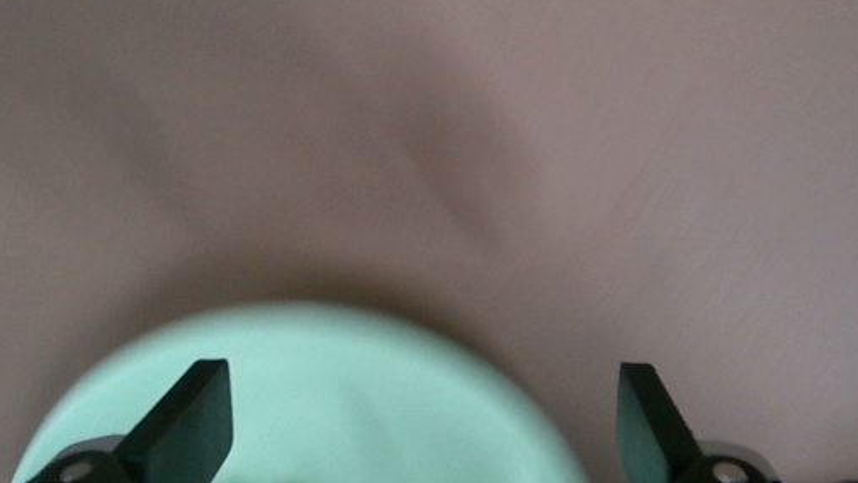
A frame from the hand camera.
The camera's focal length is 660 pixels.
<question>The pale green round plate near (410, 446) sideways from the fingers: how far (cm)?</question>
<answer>left 0.9</answer>
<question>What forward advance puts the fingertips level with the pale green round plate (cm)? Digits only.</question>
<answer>5.7</answer>
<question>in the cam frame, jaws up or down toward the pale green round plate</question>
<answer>down</answer>
